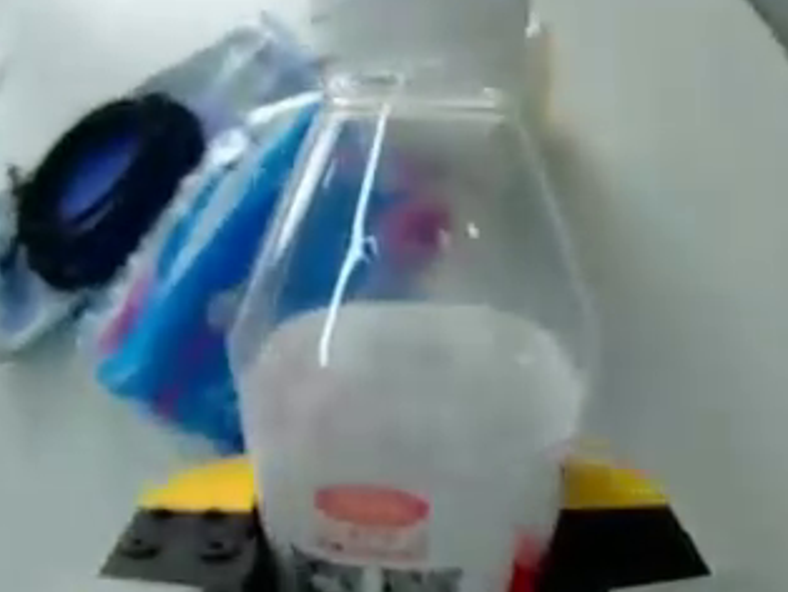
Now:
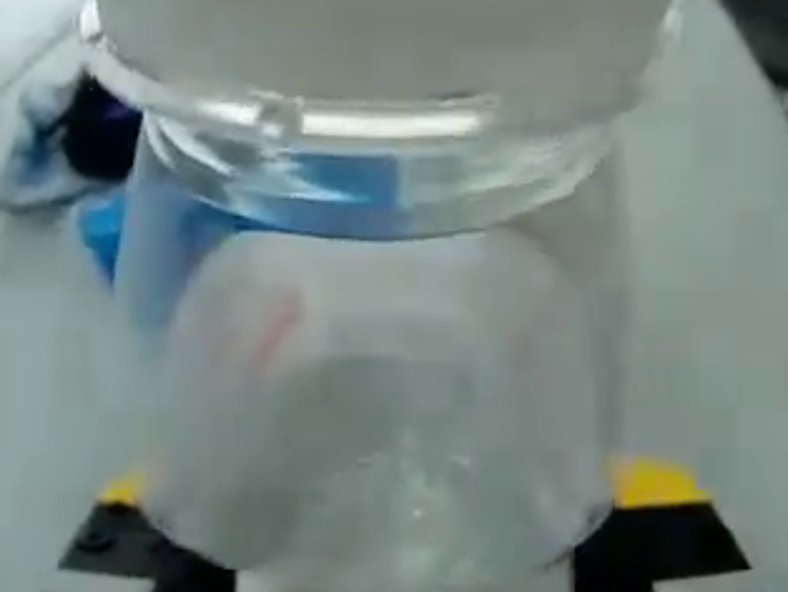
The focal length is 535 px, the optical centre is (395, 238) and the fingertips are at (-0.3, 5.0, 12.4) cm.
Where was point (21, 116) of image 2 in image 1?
out of view
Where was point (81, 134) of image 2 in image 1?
[46, 247]
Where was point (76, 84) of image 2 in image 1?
[11, 193]
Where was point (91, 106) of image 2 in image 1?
[44, 210]
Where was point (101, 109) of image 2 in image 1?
[56, 209]
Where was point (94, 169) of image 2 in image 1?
[77, 279]
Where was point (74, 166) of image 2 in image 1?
[53, 285]
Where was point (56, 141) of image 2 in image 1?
[23, 265]
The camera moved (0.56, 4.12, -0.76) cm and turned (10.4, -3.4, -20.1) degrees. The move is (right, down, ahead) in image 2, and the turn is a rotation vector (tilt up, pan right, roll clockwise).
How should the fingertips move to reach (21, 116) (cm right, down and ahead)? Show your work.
Match in image 1: out of view, so can't triangulate
Estimated depth ≈ 23.6 cm
Right of the camera ≈ -20.7 cm
Down from the camera ≈ -6.7 cm
From the fingertips = (right, down, depth) − fingertips = (-20.7, -6.7, 23.6) − (-0.3, 5.0, 12.4) = (-20.4, -11.7, 11.2) cm
Between the fingers? no
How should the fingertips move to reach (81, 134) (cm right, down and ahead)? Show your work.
Match in image 1: (46, 247)
Lens distortion: noticeable, but triangulation still works here
With the camera's turn undone = (46, 247) rotated by (-10.4, 3.4, 20.1) degrees = (90, 229)
Parallax in y = 229 − 134 = 95 px
Pixels from centre = 229 − 238 = -9 px
Depth = (focal length × move down − pixels from centre × move ahead) / parallax = (535 × 4.12 − (-9) × (-0.76)) / 95 = (2204.2 − 6.84) / 95 = 2197.36 / 95 = 23.1 cm
Right of the camera ≈ -15.8 cm
Down from the camera ≈ -5.3 cm
From the fingertips = (right, down, depth) − fingertips = (-15.8, -5.3, 23.1) − (-0.3, 5.0, 12.4) = (-15.5, -10.3, 10.7) cm
Between the fingers? no
